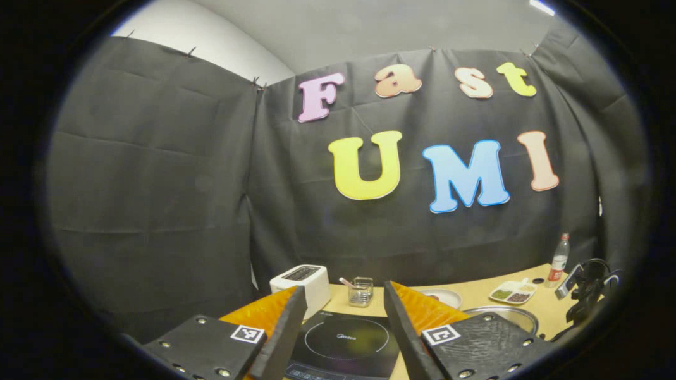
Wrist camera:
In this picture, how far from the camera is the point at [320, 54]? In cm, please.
207.5
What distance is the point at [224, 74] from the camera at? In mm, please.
1042
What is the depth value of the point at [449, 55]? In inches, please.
32.4
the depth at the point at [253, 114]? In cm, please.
124.3
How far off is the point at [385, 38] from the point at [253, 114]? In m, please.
1.931
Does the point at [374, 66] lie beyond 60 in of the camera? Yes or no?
No.
